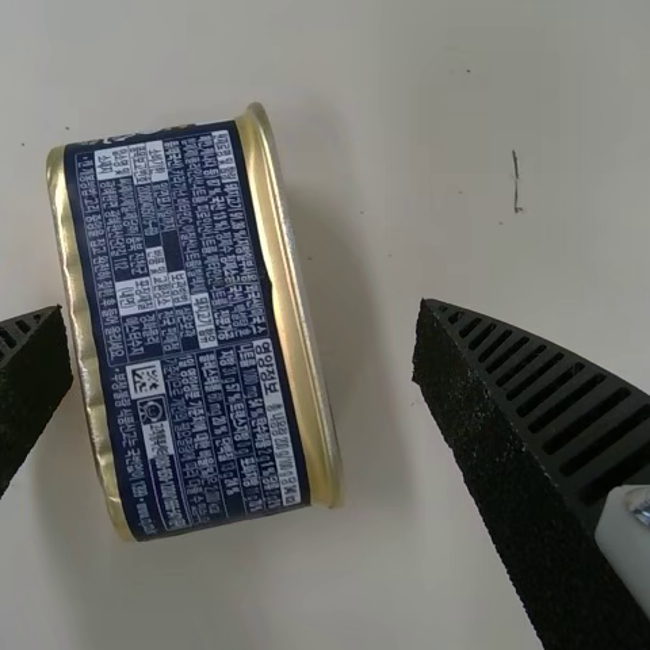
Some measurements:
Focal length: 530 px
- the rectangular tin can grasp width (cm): 5.0
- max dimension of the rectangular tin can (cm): 8.8
